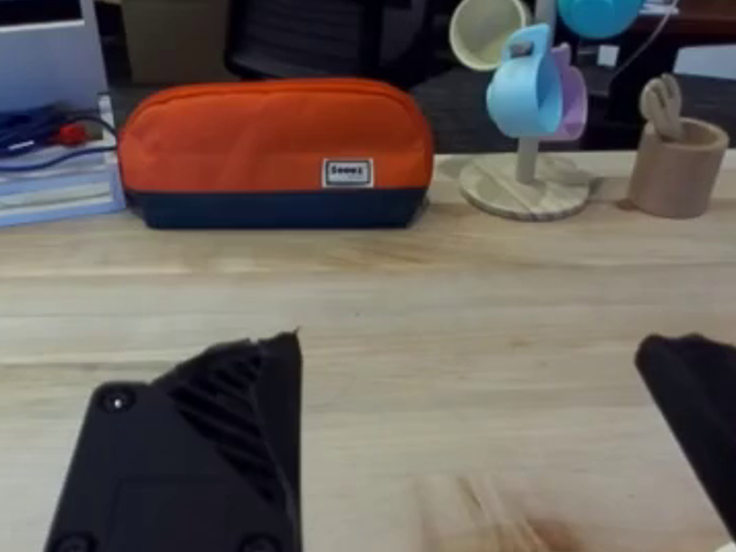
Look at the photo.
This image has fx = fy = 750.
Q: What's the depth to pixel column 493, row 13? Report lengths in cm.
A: 54.7 centimetres
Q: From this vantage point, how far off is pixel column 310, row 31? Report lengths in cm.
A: 194.6 centimetres
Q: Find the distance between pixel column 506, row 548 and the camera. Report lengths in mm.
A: 344 millimetres
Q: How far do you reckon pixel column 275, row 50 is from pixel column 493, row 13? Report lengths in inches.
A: 62.1 inches
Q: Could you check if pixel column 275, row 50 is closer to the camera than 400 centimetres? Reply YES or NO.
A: YES
